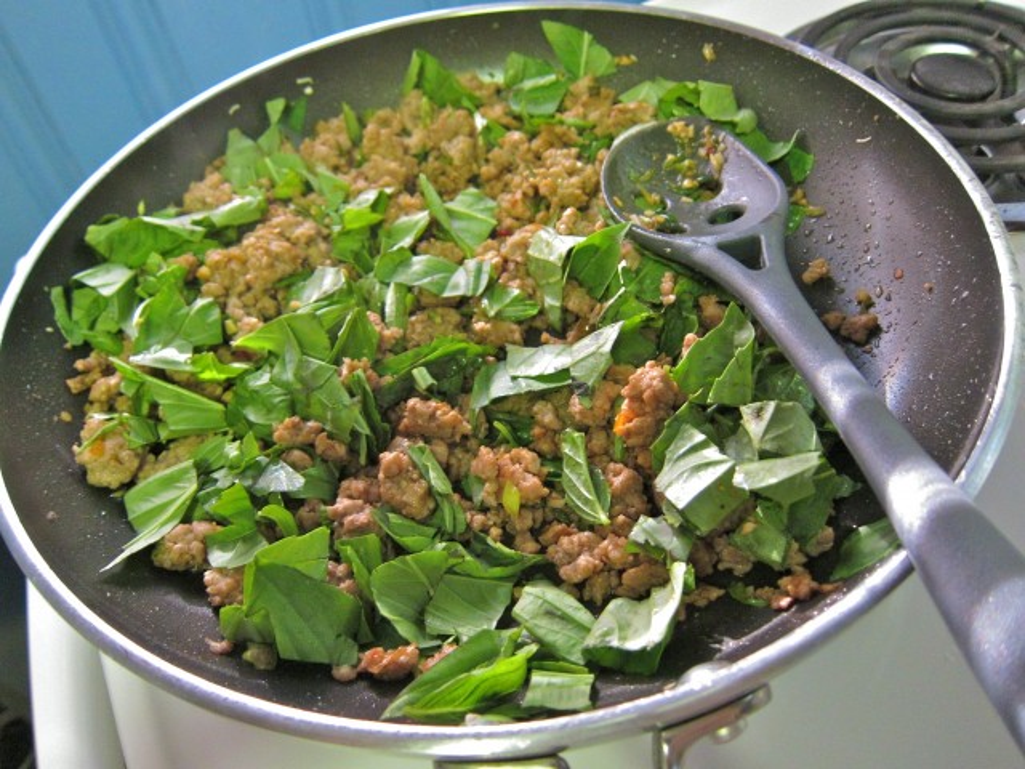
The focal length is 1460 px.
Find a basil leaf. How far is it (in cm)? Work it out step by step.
Position in the image: (465, 678)
Opposite edges: (383, 716), (534, 648)
Span in pixels = √((534 - 383)² + (716 - 648)²) = 166 px
Real span ≈ 4.4 cm
Distance from the camera = focal length · real span / span in pixels = 1460 · 4.4 / 166 = 38.7 cm
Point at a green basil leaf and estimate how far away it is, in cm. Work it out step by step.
Position in the image: (301, 598)
Opposite edges: (274, 543), (332, 664)
Span in pixels = √((332 - 274)² + (664 - 543)²) = 134 px
Real span ≈ 3.7 cm
Distance from the camera = focal length · real span / span in pixels = 1460 · 3.7 / 134 = 40.3 cm
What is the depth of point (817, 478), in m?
0.410
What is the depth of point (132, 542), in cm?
43.6
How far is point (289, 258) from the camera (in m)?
0.493
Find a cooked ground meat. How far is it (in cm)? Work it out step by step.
Position in the image: (433, 390)
Opposite edges: (80, 364), (862, 338)
Span in pixels = √((862 - 80)² + (364 - 338)²) = 782 px
Real span ≈ 24.4 cm
Distance from the camera = focal length · real span / span in pixels = 1460 · 24.4 / 782 = 45.6 cm
